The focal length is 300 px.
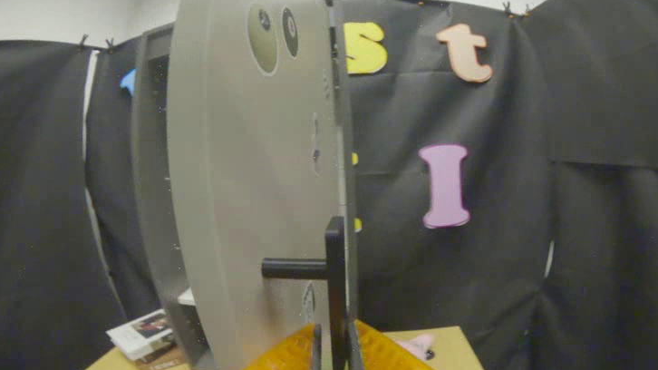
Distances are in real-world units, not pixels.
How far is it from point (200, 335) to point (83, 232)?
799mm

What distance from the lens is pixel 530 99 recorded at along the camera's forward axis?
90.1cm

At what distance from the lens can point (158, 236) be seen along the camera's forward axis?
19.67 inches

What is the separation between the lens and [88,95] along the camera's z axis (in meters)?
0.977

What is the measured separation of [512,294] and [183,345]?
118.2 centimetres

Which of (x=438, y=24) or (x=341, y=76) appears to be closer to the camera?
(x=341, y=76)

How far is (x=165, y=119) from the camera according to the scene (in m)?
0.546

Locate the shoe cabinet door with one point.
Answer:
(243, 180)

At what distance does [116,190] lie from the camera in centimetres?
97.3

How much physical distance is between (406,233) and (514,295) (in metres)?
0.590

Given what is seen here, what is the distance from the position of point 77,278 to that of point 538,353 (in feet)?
6.368

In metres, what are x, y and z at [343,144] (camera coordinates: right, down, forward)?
(0.023, -0.071, 0.449)

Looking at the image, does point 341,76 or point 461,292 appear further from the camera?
point 461,292

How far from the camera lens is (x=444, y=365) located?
63.7 cm

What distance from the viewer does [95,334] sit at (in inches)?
31.19

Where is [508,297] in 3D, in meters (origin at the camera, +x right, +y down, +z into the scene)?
(0.748, 0.505, 0.974)

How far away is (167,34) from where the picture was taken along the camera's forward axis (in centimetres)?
46.1

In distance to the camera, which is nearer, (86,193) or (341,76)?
(341,76)
